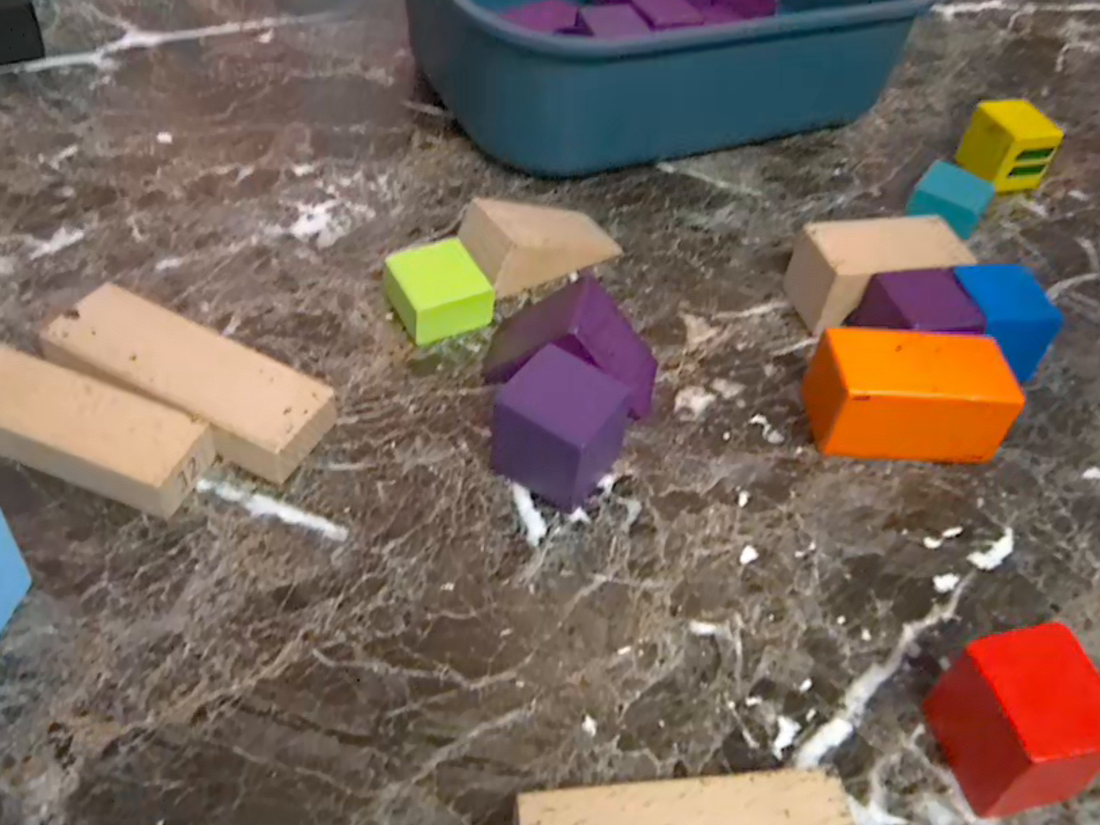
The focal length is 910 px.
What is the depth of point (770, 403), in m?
0.315
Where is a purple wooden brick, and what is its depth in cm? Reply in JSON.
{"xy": [562, 413], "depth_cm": 25.8}
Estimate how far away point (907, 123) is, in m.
0.468
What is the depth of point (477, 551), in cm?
25.9
